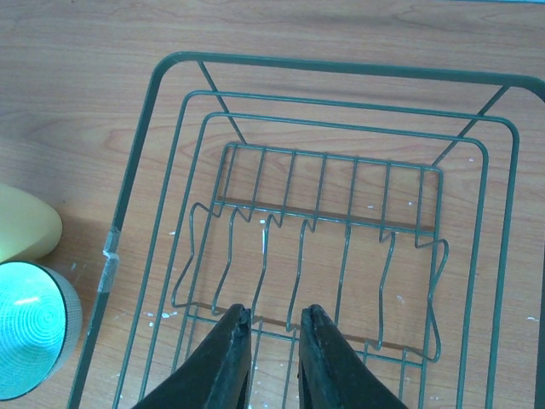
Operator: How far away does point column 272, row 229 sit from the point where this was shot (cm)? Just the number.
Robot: 32.0
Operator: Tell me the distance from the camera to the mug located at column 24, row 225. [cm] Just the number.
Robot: 30.7
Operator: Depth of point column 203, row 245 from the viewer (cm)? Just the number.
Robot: 32.7
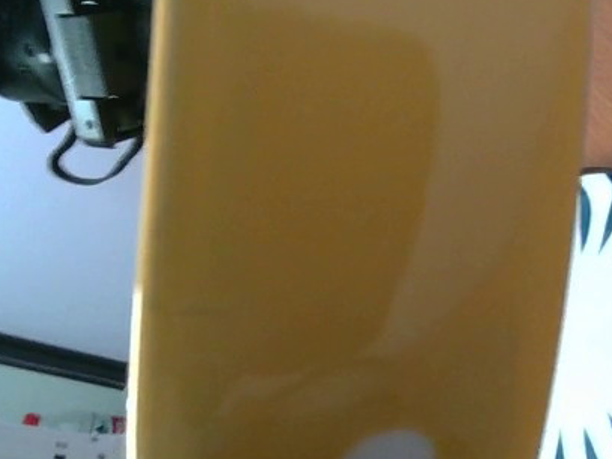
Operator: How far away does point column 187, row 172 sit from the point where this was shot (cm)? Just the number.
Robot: 5.4
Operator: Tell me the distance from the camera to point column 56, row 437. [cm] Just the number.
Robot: 45.0
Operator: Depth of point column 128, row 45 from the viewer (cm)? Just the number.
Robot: 20.4
